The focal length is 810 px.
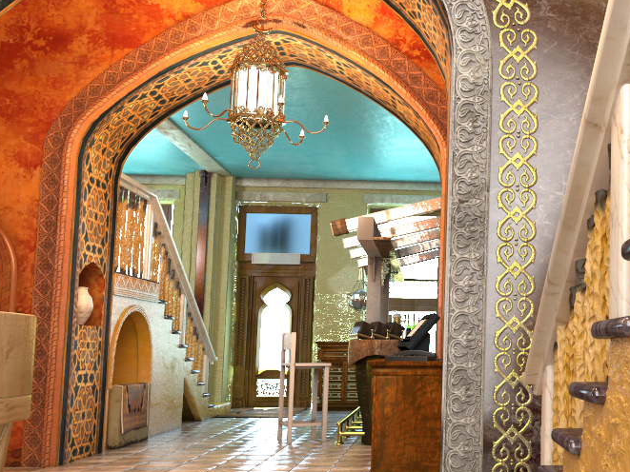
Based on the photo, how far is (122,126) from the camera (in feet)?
30.8

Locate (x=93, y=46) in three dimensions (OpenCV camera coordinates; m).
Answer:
(-2.12, -1.86, 8.94)

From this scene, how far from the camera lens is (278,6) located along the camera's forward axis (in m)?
8.60

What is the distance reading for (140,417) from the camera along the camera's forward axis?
1044cm

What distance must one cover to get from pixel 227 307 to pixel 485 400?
11.6 metres

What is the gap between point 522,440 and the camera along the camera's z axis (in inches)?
187

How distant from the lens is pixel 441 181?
907 centimetres

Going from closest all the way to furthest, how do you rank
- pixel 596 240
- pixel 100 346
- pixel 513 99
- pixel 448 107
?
pixel 596 240 → pixel 513 99 → pixel 448 107 → pixel 100 346

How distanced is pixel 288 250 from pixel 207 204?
5.71ft

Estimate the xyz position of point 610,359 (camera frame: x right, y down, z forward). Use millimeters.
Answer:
(816, 342, 2138)

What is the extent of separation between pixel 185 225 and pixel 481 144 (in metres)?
11.9

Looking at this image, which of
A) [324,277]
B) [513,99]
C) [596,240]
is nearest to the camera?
[596,240]

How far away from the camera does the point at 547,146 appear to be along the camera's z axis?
4995 mm

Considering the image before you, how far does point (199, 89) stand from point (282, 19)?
1544 millimetres

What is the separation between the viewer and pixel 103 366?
9508 mm

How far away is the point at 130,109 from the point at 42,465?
3627 millimetres

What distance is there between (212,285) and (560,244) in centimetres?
1317

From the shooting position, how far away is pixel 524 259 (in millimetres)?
4908

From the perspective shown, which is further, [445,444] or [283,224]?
[283,224]

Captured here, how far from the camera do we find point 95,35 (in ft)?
29.4

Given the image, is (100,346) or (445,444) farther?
(100,346)

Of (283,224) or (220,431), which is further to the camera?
(283,224)

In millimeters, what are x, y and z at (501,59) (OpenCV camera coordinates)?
(1152, -1130, 5114)
